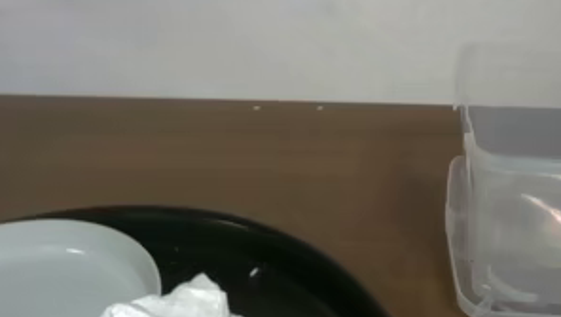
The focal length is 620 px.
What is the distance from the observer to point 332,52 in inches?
24.04

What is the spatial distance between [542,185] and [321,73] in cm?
36.6

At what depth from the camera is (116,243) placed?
40.2 centimetres

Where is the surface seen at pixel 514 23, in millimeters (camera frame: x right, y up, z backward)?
(222, 129, -559)

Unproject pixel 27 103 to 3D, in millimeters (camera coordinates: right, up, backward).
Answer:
(-251, 55, -682)

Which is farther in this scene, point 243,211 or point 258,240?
point 243,211

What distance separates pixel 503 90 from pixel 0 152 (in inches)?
16.87

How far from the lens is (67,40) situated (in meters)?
0.664

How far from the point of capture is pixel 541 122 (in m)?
0.450

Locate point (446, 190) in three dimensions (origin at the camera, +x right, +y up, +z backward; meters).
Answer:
(0.129, -0.025, -0.465)

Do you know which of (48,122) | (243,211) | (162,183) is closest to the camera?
(243,211)

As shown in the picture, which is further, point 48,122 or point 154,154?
point 48,122

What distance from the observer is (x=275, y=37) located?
2.020ft

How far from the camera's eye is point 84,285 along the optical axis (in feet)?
1.275

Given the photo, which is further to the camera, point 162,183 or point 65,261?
point 162,183

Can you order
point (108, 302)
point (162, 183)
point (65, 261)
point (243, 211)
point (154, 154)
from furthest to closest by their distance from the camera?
point (154, 154) > point (162, 183) > point (243, 211) > point (65, 261) > point (108, 302)

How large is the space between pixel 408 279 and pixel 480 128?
0.104m

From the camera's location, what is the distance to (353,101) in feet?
2.065

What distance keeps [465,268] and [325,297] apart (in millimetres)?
87

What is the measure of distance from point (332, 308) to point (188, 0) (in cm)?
37.7

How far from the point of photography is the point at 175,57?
649 mm

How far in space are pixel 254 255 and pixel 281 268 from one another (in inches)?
0.89

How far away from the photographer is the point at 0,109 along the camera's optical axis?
670 mm
